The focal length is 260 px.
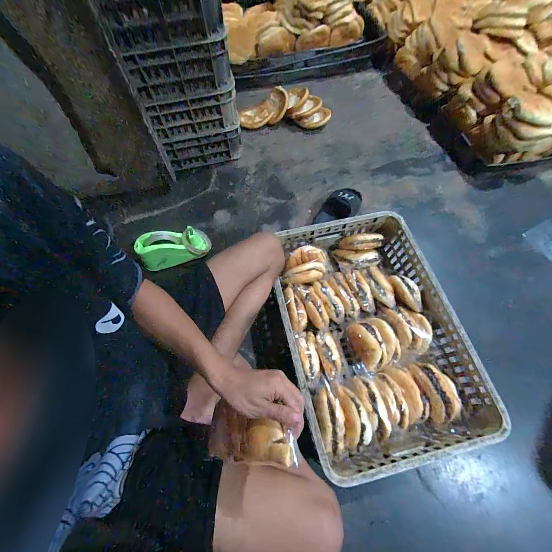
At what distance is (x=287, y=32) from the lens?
1.28 metres

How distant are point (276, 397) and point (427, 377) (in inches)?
20.97

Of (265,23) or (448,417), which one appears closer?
(448,417)

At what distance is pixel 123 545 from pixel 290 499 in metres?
0.24

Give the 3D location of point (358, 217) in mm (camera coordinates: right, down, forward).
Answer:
(258, -183, 828)

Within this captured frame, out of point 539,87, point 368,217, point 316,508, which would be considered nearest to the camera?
point 316,508

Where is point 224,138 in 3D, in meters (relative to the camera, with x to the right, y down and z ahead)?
(-0.204, -0.541, 1.044)

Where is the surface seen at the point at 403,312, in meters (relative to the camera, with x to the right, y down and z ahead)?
(0.373, 0.106, 0.773)

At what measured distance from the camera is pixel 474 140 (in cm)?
109.1

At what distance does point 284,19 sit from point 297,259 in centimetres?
125.1

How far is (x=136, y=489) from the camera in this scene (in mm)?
402

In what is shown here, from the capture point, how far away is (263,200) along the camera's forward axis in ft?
3.52

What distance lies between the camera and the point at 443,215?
1.08 metres

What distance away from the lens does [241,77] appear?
53.26 inches

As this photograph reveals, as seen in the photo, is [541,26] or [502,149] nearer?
[502,149]

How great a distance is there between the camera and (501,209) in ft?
3.55

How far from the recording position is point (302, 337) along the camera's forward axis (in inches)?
28.50

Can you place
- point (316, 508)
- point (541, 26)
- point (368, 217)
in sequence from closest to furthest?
point (316, 508)
point (368, 217)
point (541, 26)

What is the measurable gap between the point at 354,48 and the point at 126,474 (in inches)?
75.80

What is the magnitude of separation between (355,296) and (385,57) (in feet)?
4.75

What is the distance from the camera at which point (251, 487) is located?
0.41m

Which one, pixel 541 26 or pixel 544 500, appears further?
pixel 541 26

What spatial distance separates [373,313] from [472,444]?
0.36 metres
